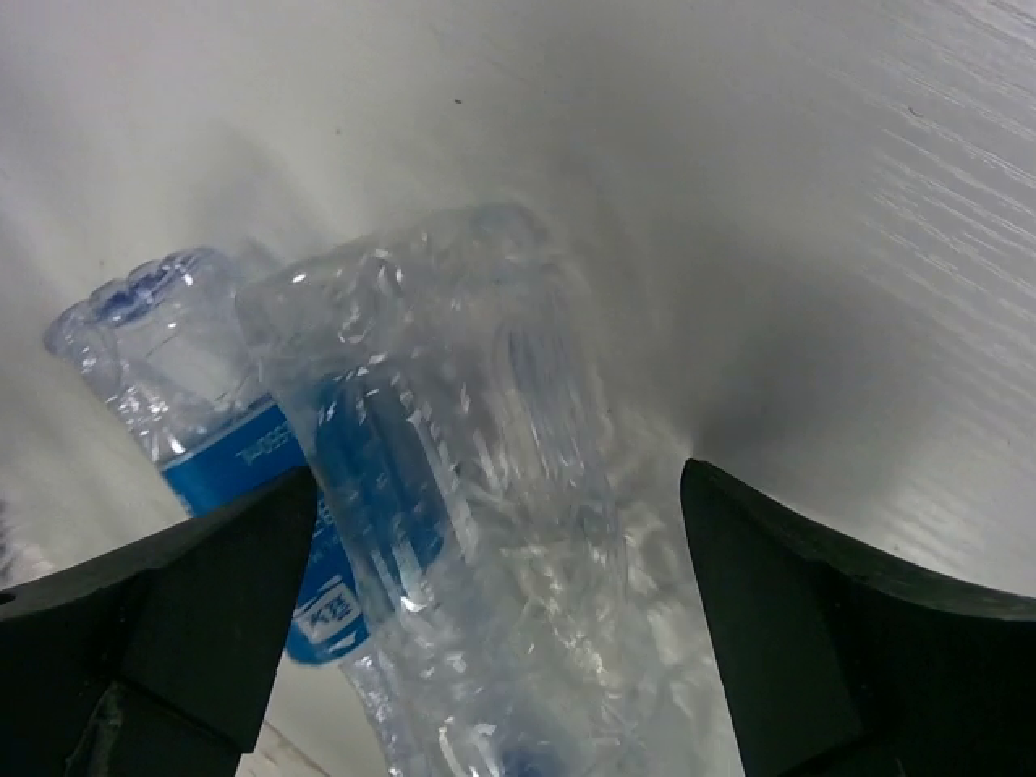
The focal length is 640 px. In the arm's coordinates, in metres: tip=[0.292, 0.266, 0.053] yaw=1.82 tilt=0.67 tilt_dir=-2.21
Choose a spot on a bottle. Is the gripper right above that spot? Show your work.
Bottle: pixel (415, 348)
Spot straight below the gripper: (546, 432)
Offset right in the picture ≈ -0.033 m
Offset up in the picture ≈ 0.023 m
Picture right, in the arm's axes = (cos(yaw), sin(yaw)) = (cos(1.82), sin(1.82)) = (-0.247, 0.969)
Picture up, in the arm's axes = (-sin(yaw), cos(yaw)) = (-0.969, -0.247)
Move = offset right × picture right + offset up × picture up = -0.033 × (-0.247, 0.969) + 0.023 × (-0.969, -0.247) = (-0.014, -0.038) m
Goal = tip + move = (0.292, 0.266) + (-0.014, -0.038) = (0.278, 0.228) m
Length of the move = √((-0.014)² + (-0.038)²) = 0.040 m
Lined up (within 0.02 m)? 0.040 ≥ 0.02, so no
